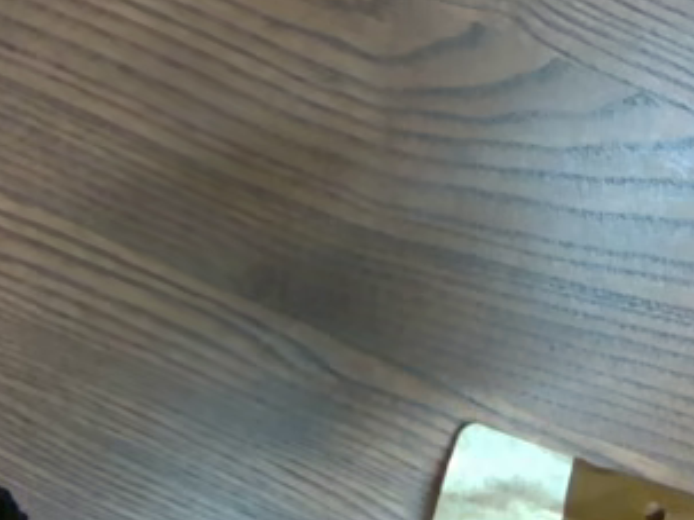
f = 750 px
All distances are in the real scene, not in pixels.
[INFO] Euclidean distance pixel <514, 278> to pixel <324, 333>: 7 cm
[INFO] Euclidean distance pixel <10, 17> to pixel <660, 294>: 25 cm
[INFO] Euclidean distance pixel <106, 161> to pixel <186, 273>: 5 cm
